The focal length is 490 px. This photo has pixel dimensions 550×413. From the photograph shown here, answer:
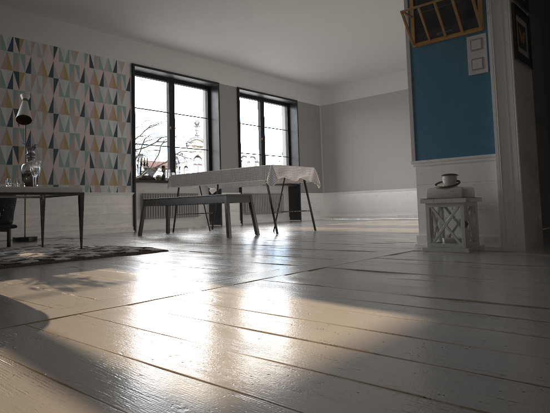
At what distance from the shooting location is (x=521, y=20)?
10.3ft

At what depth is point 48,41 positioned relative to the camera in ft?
21.9

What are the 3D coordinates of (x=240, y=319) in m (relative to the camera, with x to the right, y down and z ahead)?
(-0.10, 0.31, 1.37)

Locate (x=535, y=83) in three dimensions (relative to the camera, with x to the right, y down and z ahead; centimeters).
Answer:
(272, -129, 509)

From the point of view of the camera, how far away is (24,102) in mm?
5543

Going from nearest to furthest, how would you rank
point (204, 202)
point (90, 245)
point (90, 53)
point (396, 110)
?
1. point (90, 245)
2. point (204, 202)
3. point (90, 53)
4. point (396, 110)

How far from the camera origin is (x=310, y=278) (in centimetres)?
208

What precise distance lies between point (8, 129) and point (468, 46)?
5618 mm

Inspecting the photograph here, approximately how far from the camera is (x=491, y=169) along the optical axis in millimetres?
3140

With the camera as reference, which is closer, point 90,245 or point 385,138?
point 90,245

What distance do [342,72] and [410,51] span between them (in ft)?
21.8

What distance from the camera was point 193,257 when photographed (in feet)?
10.4

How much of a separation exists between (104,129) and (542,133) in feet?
19.0

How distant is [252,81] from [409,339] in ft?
29.7

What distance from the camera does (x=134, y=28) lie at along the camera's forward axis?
7.14 metres

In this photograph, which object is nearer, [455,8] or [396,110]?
[455,8]

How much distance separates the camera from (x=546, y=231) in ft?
15.0

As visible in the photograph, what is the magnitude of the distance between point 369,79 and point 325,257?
8376mm

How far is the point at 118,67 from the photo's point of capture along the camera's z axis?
7.47 metres

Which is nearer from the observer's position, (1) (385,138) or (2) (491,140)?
(2) (491,140)

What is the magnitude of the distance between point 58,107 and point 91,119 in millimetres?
499

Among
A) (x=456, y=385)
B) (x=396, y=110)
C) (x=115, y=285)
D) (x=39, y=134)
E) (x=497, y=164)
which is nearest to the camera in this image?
(x=456, y=385)

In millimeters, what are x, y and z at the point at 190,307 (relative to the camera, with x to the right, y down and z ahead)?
(-262, 311, 1555)
